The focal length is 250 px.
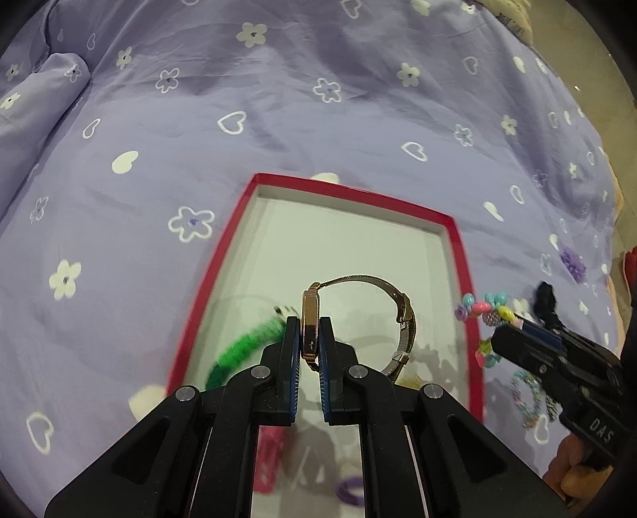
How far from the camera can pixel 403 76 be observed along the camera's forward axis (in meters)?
0.28

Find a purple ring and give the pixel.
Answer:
(350, 490)

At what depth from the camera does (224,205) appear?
0.22 m

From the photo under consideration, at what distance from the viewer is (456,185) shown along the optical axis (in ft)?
0.91

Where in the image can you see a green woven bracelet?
(243, 347)

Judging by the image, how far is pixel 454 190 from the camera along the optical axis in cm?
27.3

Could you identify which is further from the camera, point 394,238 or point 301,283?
point 394,238

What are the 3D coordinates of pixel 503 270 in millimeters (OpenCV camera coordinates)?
(238, 10, 229)

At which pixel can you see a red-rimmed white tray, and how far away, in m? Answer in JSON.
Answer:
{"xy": [458, 243], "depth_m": 0.212}

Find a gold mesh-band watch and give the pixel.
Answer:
(382, 315)

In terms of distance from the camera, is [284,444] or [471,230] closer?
[284,444]

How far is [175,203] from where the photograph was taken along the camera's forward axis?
0.674 ft

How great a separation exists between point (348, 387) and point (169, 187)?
0.24 metres

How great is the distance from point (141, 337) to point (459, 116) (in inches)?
20.60

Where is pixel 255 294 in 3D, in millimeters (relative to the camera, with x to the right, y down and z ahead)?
(-39, 24, 184)

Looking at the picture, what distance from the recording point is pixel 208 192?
0.719ft

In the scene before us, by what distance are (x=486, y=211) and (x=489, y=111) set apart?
23.7cm

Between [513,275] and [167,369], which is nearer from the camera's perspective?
[167,369]

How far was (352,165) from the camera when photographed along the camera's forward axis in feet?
0.87

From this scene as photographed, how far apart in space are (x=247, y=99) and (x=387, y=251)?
254 millimetres

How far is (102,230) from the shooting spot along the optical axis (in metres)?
0.17
